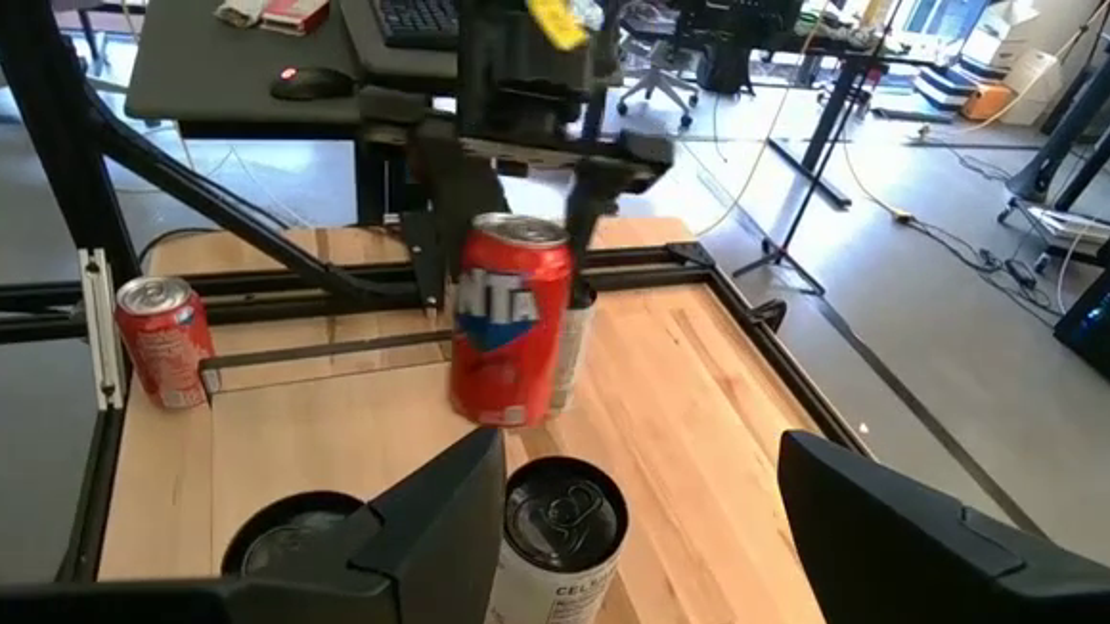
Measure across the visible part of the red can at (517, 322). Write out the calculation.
Actual size ≈ 5.8 cm
Edges: (457, 313), (559, 329)
Apparent size = √((559 - 457)² + (329 - 313)²) = 103 px
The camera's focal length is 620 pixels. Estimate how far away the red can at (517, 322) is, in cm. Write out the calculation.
Distance = focal length · actual size / apparent size = 620 · 5.8 / 103 = 34.9 cm
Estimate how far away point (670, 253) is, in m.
0.967
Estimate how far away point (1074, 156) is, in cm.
395.9
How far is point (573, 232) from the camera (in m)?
0.375
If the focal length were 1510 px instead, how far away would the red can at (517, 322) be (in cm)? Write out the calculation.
Distance = focal length · actual size / apparent size = 1510 · 5.8 / 103 = 85.0 cm
